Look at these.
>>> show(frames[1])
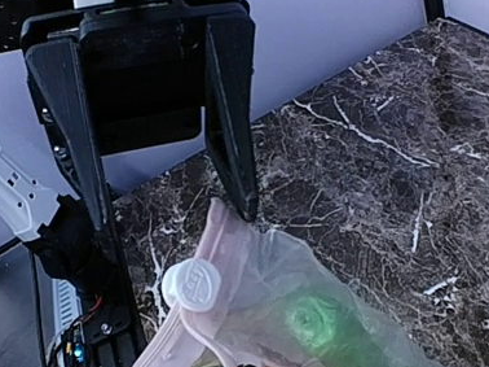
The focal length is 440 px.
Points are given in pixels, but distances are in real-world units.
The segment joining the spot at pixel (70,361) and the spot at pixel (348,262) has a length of 14.6 inches.
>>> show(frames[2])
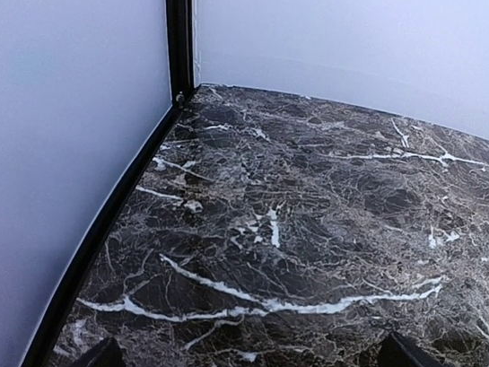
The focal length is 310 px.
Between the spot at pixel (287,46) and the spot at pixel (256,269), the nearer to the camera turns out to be the spot at pixel (256,269).
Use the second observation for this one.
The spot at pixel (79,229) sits 10.1 inches from the camera.
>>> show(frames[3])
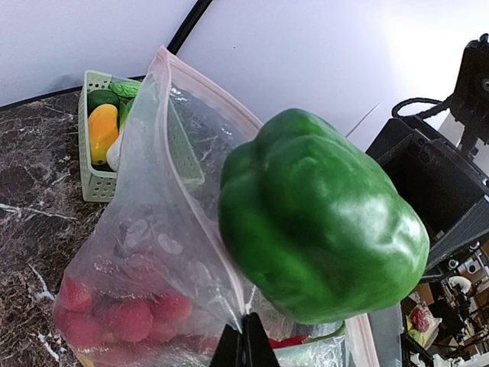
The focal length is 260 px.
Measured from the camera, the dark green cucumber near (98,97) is 18.2 inches away.
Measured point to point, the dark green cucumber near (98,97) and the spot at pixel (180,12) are 16.0 inches apart.
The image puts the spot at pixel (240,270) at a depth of 3.6 inches.
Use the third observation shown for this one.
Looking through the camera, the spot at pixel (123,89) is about 19.6 inches away.
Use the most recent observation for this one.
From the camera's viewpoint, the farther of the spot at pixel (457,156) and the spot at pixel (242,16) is the spot at pixel (242,16).
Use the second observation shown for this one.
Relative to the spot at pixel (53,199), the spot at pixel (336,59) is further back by 7.5 inches.
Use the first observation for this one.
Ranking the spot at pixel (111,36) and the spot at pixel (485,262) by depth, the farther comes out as the spot at pixel (485,262).
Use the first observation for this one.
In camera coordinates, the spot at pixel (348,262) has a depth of 19.3 inches.
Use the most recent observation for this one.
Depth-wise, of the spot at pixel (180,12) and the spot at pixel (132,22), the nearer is the spot at pixel (132,22).
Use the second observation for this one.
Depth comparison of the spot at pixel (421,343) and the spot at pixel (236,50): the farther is the spot at pixel (236,50).
